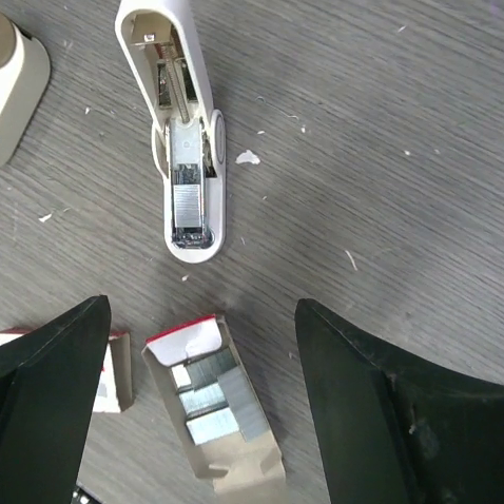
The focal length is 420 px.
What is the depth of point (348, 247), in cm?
18.3
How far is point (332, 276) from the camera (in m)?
0.185
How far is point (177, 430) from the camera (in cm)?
20.2
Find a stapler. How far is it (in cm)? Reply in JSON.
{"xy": [155, 31], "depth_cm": 12.8}
